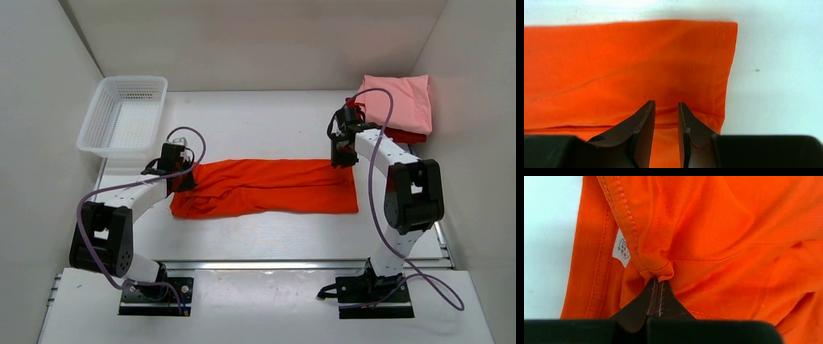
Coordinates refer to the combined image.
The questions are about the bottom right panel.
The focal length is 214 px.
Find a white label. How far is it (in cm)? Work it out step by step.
Position in the image: (623, 248)
Edges: (616, 238), (624, 267)
Apparent size = sqrt((624 - 616)**2 + (267 - 238)**2) = 30 px
Real size ~ 2.3 cm
Depth = focal length * real size / apparent size = 214 * 2.3 / 30 = 16.4 cm
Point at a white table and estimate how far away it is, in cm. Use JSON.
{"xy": [535, 236], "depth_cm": 15.5}
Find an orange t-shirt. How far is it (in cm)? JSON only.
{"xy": [736, 225], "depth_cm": 16.5}
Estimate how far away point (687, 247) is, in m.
0.158
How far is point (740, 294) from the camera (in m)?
0.187
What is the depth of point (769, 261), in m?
0.183
